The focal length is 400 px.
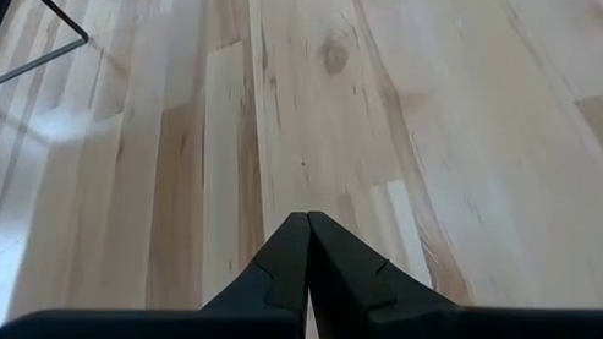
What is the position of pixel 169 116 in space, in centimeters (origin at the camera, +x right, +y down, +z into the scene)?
(-11.0, -4.4, 32.3)

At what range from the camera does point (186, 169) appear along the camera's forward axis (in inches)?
11.41

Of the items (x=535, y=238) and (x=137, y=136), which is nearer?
(x=535, y=238)

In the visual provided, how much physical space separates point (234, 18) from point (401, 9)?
150 millimetres

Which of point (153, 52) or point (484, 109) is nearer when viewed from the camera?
point (484, 109)

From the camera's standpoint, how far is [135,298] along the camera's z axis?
0.832 feet

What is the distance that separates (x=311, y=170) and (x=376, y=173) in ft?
0.134

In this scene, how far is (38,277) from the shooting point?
29.2 centimetres

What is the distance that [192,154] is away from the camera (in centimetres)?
29.4

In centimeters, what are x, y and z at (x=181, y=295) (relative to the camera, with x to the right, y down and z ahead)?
(-7.5, 7.8, 24.3)

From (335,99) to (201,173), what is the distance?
0.356 ft

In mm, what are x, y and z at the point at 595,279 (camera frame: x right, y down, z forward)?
(125, 47, 178)

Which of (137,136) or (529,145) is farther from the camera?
(137,136)

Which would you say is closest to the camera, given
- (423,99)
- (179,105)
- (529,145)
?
(529,145)

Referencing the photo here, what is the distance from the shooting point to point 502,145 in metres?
0.218

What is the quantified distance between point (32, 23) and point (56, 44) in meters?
0.102

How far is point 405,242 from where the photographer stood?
0.695 ft

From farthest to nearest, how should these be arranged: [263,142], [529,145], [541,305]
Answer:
[263,142]
[529,145]
[541,305]

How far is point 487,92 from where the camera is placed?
23.5cm

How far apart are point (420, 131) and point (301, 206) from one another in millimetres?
83

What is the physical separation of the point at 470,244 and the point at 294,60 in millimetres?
180

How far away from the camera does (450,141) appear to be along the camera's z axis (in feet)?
0.751

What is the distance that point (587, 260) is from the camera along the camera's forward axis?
7.16 inches
